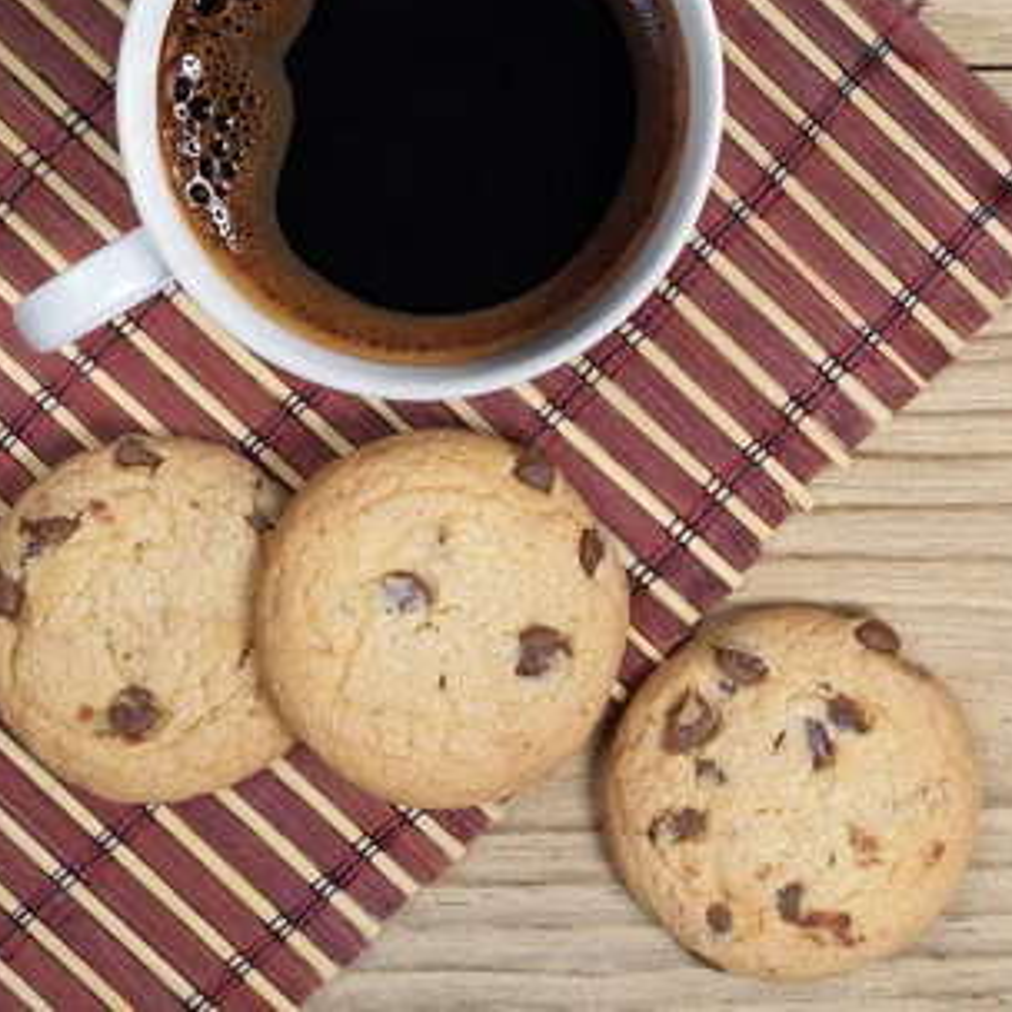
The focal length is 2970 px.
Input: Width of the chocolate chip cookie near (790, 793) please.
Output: 0.061 m
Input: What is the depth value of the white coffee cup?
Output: 0.428 m
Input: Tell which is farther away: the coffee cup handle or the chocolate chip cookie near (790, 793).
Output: The chocolate chip cookie
